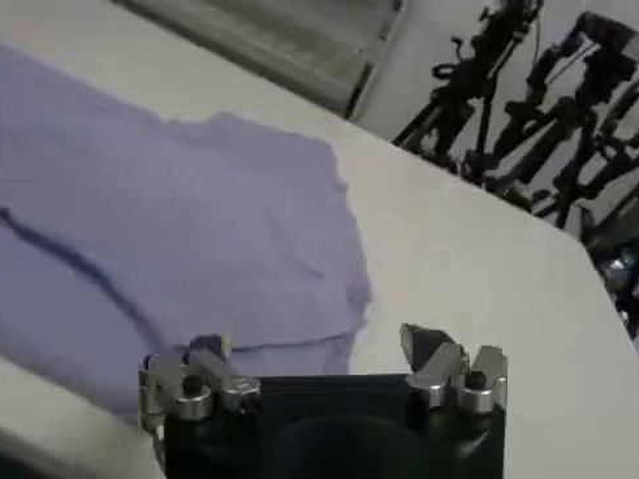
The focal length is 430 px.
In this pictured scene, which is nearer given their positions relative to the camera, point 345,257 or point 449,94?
point 345,257

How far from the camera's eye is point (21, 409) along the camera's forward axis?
20.8 cm

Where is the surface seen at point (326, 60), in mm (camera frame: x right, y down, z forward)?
(16, -474, 1150)

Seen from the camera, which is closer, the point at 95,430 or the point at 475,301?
the point at 95,430

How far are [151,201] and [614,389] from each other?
0.468 m

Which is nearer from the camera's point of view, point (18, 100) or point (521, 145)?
point (18, 100)

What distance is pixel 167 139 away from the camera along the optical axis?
0.440m

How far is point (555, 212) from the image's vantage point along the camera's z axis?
126.7cm

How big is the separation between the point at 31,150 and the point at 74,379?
21.8 centimetres

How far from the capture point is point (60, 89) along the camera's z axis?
43.6cm

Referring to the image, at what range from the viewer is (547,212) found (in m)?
1.262

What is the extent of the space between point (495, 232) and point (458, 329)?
24.3 cm

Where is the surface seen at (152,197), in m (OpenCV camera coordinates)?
(-0.142, -0.036, 0.363)

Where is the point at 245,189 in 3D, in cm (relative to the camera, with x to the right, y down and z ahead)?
(-7.4, -4.9, 42.7)

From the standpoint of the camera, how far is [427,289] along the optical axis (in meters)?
0.423

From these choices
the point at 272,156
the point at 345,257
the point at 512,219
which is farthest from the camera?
the point at 512,219

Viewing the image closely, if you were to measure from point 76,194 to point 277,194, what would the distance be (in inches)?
7.29

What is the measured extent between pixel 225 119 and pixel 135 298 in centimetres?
30.7

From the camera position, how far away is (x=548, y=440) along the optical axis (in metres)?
0.331

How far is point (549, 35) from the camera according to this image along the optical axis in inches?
51.11

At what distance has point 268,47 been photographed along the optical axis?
3.459 feet

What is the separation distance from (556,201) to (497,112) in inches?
13.28

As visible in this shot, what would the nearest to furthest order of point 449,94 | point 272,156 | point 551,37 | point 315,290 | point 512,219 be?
point 315,290 < point 272,156 < point 512,219 < point 449,94 < point 551,37
